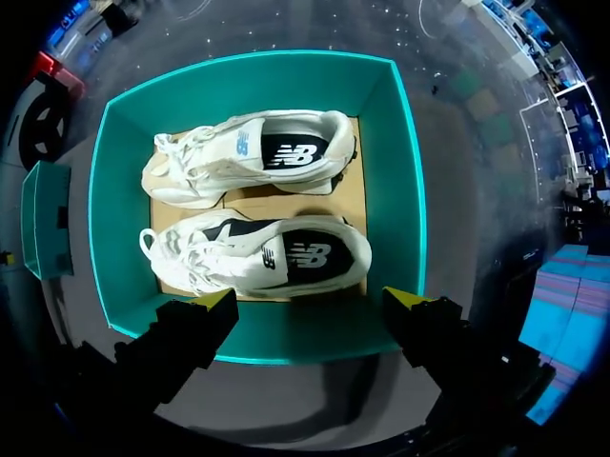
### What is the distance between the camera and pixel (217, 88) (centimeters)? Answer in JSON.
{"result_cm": 18.5}

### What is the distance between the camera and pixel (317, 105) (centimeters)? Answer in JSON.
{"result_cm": 25.0}

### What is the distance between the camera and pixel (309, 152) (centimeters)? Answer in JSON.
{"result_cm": 24.1}

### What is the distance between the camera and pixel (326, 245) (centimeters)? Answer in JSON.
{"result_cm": 23.7}

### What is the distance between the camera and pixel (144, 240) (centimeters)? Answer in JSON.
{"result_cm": 23.9}

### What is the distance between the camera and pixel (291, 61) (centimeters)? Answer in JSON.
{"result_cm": 16.1}

